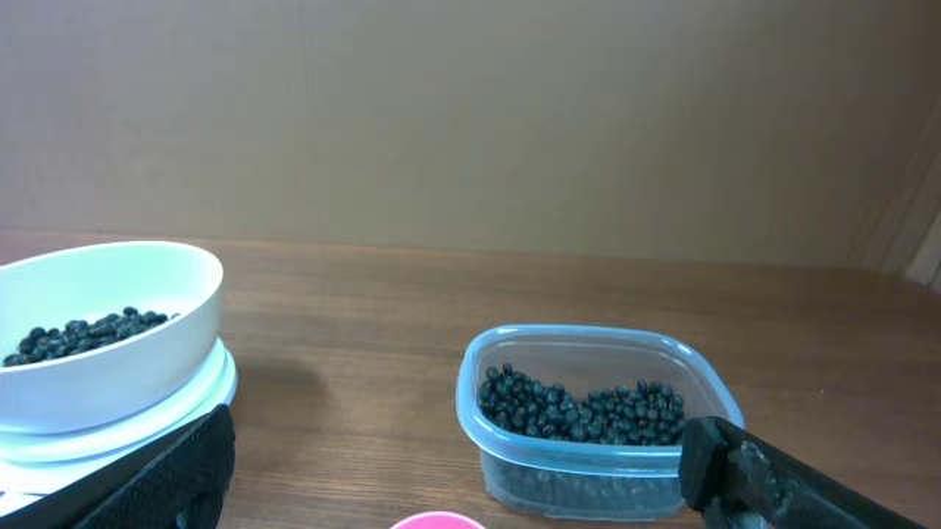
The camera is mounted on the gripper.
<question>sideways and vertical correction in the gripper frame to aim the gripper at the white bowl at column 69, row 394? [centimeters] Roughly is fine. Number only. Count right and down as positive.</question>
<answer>-21, 10</answer>
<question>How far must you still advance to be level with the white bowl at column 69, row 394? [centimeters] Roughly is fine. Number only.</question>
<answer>13</answer>
